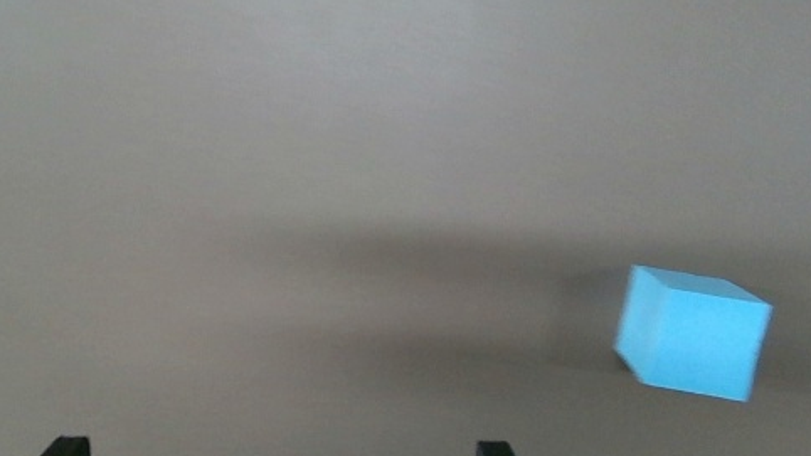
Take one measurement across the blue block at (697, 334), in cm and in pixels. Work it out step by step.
Actual size: about 8.4 cm
Endpoints: (619, 319), (761, 347)
Size in pixels = sqrt((761 - 619)^2 + (347 - 319)^2) = 145 px
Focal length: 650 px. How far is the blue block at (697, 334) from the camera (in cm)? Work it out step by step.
Depth = focal length * actual size / size in pixels = 650 * 8.4 / 145 = 37.7 cm
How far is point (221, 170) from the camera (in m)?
0.45
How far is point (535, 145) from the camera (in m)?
0.42
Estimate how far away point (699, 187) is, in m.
0.41
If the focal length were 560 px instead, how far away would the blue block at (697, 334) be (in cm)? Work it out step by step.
Depth = focal length * actual size / size in pixels = 560 * 8.4 / 145 = 32.4 cm
